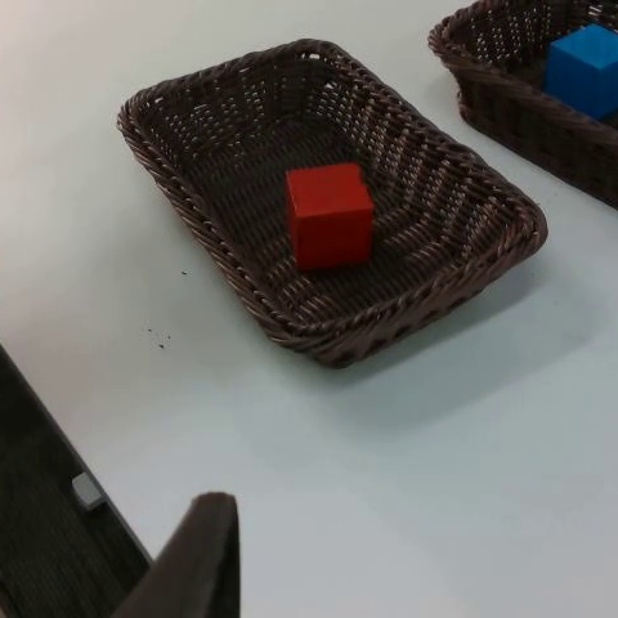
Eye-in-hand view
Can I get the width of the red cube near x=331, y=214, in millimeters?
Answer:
54 millimeters
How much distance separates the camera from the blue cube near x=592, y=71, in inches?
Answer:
Depth: 23.1 inches.
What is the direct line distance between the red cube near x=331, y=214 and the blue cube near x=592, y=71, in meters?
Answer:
Best guess: 0.249 meters.
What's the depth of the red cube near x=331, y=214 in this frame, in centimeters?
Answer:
49.8 centimeters, roughly.
